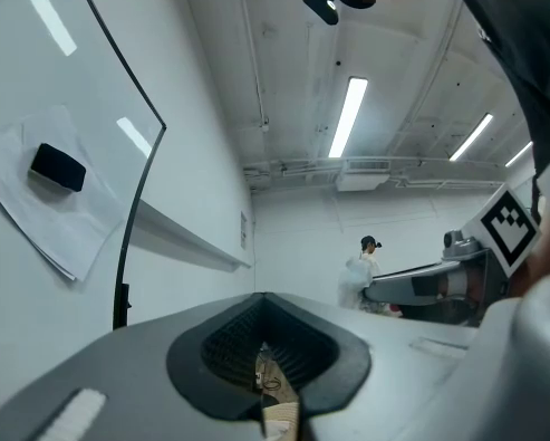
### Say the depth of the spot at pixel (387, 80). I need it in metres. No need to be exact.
1.7

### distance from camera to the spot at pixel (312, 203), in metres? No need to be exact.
3.7

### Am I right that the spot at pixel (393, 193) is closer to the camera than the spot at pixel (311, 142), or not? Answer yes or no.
No

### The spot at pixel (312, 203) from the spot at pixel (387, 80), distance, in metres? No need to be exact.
2.6

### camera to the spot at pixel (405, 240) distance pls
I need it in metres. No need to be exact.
3.2

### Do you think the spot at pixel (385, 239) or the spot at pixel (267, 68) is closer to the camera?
spot at pixel (267, 68)

